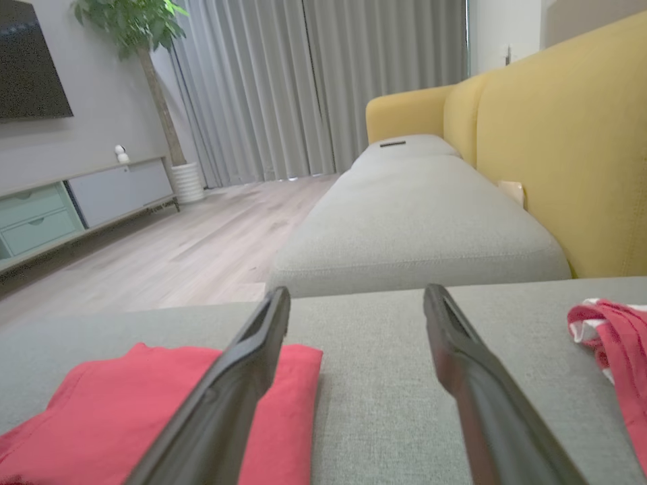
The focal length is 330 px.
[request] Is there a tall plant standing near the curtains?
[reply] Yes, there is.
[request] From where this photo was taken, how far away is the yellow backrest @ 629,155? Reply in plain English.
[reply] From the lens, the yellow backrest @ 629,155 is about 41.4cm away.
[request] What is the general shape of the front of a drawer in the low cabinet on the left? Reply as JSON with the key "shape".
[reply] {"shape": "rectangular"}
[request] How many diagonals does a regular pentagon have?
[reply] A regular pentagon has five diagonals.
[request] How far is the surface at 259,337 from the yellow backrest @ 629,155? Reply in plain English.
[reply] The distance of the surface at 259,337 from the yellow backrest @ 629,155 is about 56.0cm.
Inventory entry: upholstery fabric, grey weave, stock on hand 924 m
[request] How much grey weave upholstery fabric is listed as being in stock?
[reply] The entry lists 924 m of grey weave upholstery fabric in stock.
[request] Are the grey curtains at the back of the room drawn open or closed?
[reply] Closed
